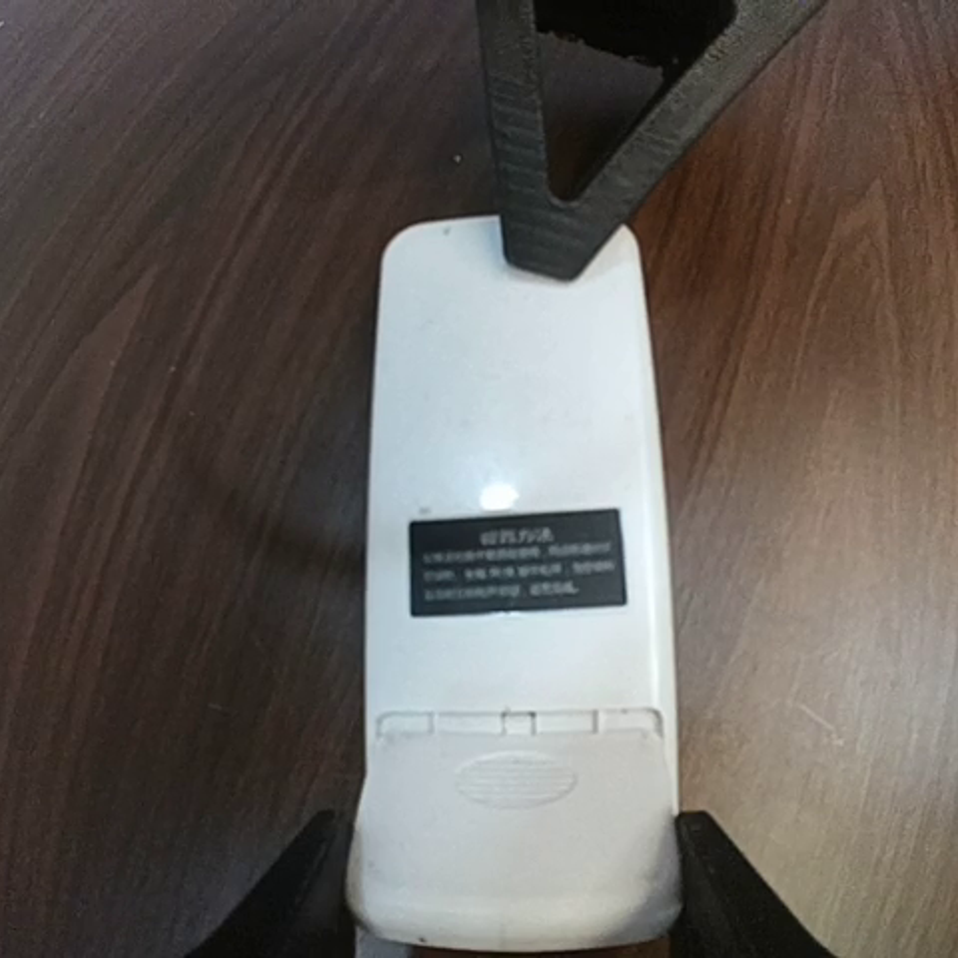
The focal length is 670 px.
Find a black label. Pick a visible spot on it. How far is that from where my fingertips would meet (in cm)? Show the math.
Where the fingertips would meet: at (511, 846), depth ≈ 9.3 cm
Black label: at (517, 561), depth ≈ 11.3 cm
Forward = object depth − fingertip depth = 11.3 − 9.3 = 2.0 cm
Right of the fingertips ≈ 0.1 cm
Down from the fingertips ≈ -4.2 cm
Straight-line distance = √(forward² + right² + down²) = √(2.0² + 0.1² + (-4.2)²) = 4.7 cm
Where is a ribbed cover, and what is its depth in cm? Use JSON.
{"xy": [517, 799], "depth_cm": 9.5}
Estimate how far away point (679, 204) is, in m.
0.153
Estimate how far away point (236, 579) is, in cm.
13.7
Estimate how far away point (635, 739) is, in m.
0.103
